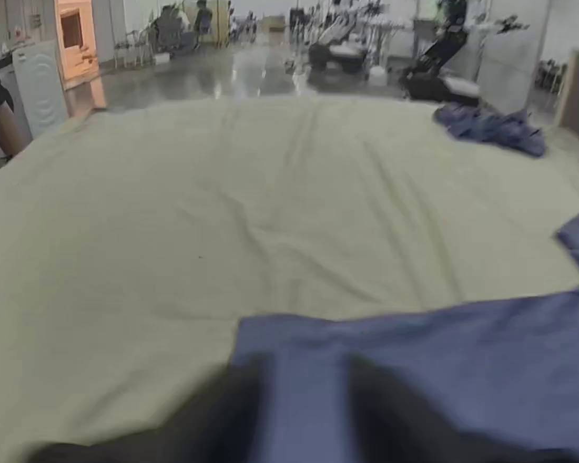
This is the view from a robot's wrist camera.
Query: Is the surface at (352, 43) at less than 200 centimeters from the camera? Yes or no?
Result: No.
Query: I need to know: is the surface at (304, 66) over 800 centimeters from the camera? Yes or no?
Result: No.
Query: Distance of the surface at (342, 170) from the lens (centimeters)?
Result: About 44.9 centimeters.
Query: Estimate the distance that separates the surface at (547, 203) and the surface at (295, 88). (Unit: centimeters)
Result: About 294.8 centimeters.
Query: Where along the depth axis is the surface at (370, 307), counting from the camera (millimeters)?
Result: About 248 millimeters.
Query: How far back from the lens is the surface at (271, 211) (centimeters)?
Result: About 36.3 centimeters.
